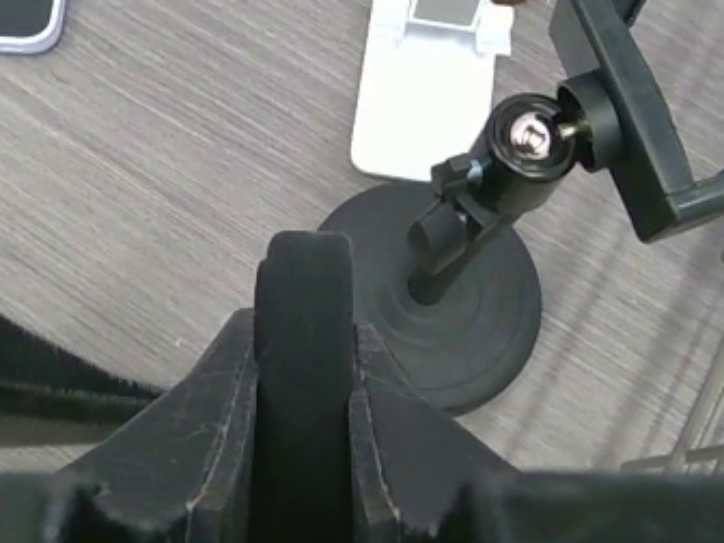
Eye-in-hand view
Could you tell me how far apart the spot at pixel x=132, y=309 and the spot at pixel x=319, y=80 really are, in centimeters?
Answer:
14.7 centimeters.
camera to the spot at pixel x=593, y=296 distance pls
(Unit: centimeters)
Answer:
40.6 centimeters.
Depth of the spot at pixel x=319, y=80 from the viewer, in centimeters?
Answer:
42.3 centimeters.
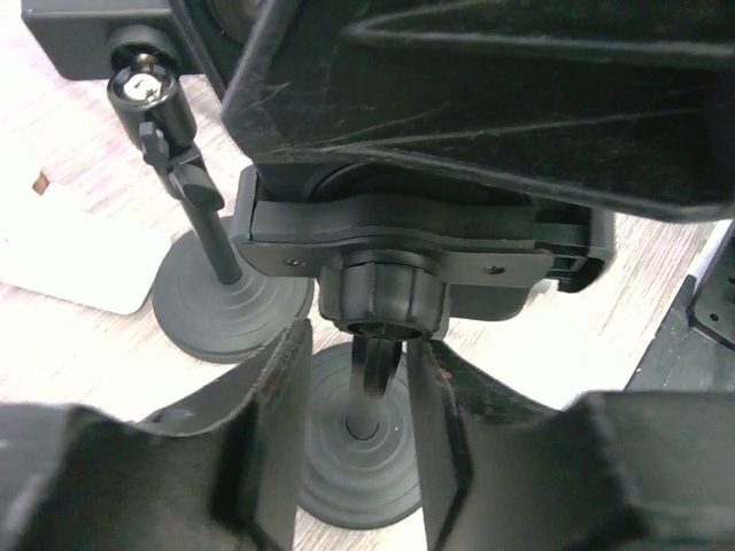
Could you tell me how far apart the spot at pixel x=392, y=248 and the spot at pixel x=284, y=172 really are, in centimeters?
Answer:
3.0 centimeters.
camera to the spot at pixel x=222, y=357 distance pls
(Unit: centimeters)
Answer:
29.1 centimeters.
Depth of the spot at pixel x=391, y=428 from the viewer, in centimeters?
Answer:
27.4 centimeters.
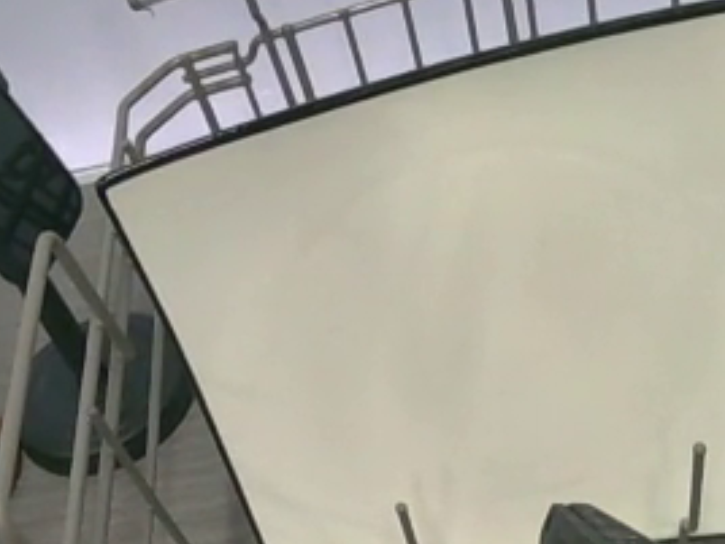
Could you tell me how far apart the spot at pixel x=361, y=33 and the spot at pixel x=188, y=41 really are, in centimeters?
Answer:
11.9 centimeters.
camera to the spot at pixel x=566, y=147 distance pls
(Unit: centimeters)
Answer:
32.3 centimeters.
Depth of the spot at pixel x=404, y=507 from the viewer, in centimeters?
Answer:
38.0 centimeters.
